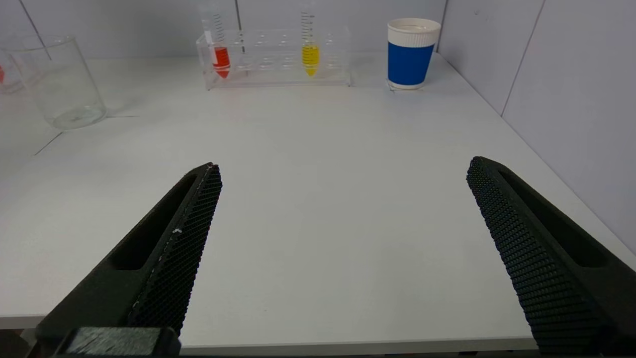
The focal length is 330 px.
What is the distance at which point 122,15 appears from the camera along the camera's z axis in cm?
62.8

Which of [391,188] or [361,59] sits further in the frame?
[361,59]

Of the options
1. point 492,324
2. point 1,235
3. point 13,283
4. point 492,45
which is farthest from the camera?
point 492,45

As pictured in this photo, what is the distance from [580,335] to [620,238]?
0.286 metres

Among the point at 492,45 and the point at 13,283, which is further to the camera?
the point at 492,45

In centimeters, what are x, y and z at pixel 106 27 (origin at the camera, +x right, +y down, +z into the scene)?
(-41.4, -29.6, 64.0)

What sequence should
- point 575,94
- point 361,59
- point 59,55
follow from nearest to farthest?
1. point 575,94
2. point 59,55
3. point 361,59

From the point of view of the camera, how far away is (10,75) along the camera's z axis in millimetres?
553

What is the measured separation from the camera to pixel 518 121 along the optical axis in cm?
41.0

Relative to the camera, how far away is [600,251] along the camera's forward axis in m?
0.078

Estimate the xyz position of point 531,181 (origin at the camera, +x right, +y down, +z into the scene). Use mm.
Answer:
(221, 3, 336)

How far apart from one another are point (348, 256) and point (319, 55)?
36.6cm

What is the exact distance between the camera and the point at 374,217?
297 millimetres

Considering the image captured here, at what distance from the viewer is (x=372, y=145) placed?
0.395 metres

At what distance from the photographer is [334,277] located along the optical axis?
0.812 feet

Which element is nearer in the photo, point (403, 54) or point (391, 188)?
point (391, 188)

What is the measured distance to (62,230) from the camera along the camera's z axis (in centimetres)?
29.3

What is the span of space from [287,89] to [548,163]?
0.370 meters

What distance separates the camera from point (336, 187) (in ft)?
1.095

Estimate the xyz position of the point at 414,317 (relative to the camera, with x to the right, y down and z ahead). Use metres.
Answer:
(0.066, 0.094, 0.221)

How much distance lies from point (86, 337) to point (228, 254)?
0.696ft

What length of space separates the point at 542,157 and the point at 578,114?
0.214 feet

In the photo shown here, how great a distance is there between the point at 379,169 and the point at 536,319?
0.909ft
